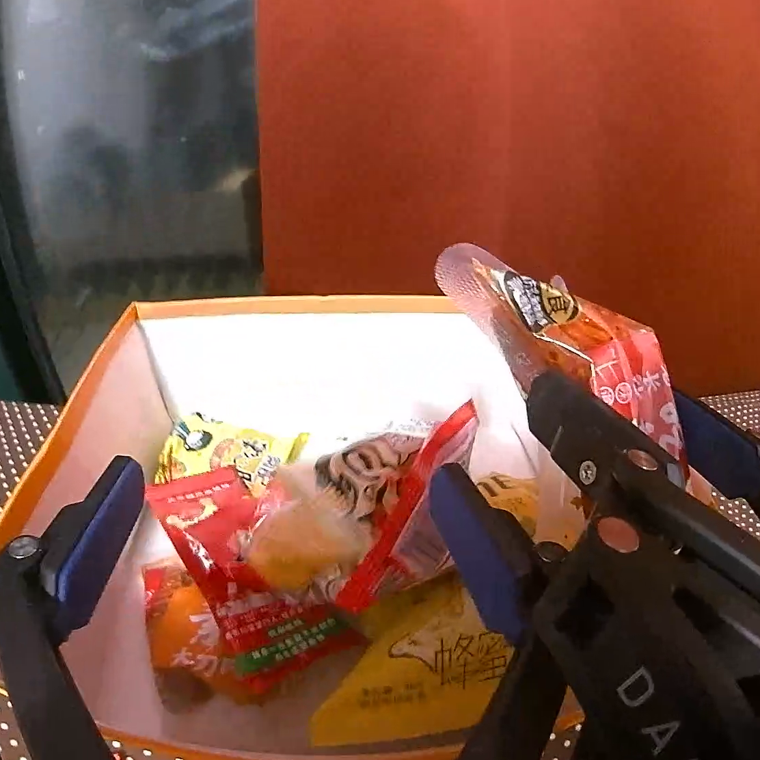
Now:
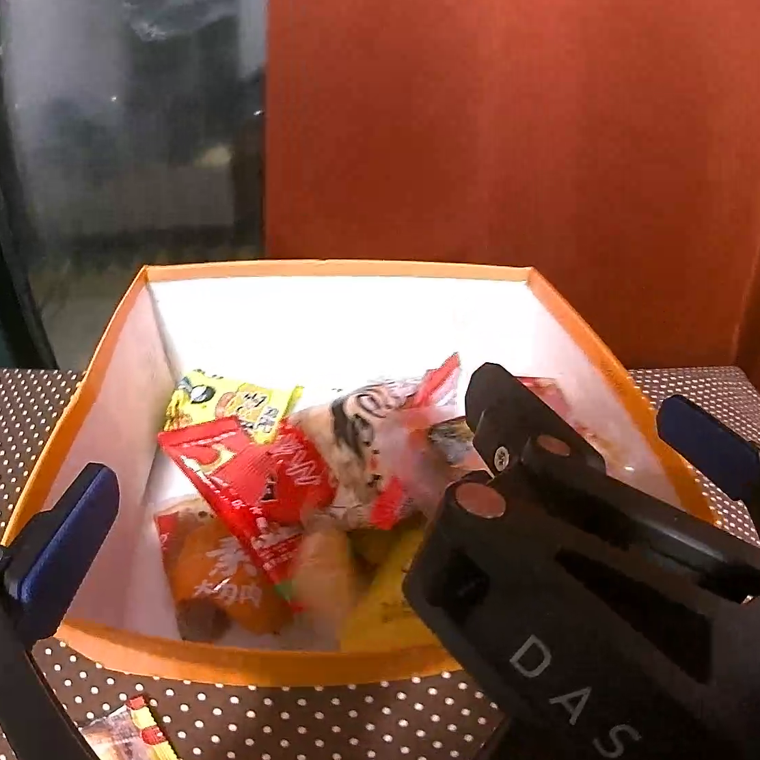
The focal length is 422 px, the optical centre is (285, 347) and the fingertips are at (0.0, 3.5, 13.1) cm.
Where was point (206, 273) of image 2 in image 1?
[200, 310]
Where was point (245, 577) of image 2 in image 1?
[227, 648]
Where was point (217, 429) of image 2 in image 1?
[210, 481]
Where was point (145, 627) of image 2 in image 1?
[125, 689]
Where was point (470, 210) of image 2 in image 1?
[479, 238]
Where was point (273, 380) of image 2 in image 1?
[276, 427]
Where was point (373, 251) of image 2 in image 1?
[377, 284]
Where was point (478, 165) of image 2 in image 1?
[485, 190]
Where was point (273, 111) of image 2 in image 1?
[267, 136]
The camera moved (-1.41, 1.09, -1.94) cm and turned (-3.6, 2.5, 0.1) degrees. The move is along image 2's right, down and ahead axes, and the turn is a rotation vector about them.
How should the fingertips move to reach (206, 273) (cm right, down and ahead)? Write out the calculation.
Match in image 1: (200, 310)
Lens distortion: small
Without the rotation = (200, 310) rotated by (3.6, -2.5, -0.1) degrees = (180, 283)
Parallax in x = 180 - 206 = -26 px
Pixels from centre = 180 - 285 = -105 px
Depth = (focal length * move right - pixels from centre * move ahead) / parallax = (422 * (-1.41) - (-105) * (-1.94)) / (-26) = (-595.02 - 203.7) / (-26) = -798.72 / (-26) = 30.7 cm
Right of the camera = (x - centre x) * depth / focal length = (206 - 285) * 30.7 / 422 = -5.7 cm
Down from the camera = (y - centre y) * depth / focal length = (273 - 347) * 30.7 / 422 = -5.4 cm
Offset = (right, down, depth) - fingertips = (-5.7, -5.4, 30.7) - (0.0, 3.5, 13.1) = (-5.7, -8.9, 17.6) cm
Between the fingers? no
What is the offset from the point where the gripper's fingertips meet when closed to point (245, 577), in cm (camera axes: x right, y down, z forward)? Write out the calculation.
Match in image 1: (227, 648)
Lens distortion: too large to triangulate
Estimated depth ≈ 19.3 cm
Right of the camera ≈ -2.0 cm
Down from the camera ≈ 11.8 cm
Offset = (right, down, depth) - fingertips = (-2.0, 11.8, 19.3) - (0.0, 3.5, 13.1) = (-2.0, 8.3, 6.2) cm
Between the fingers? no
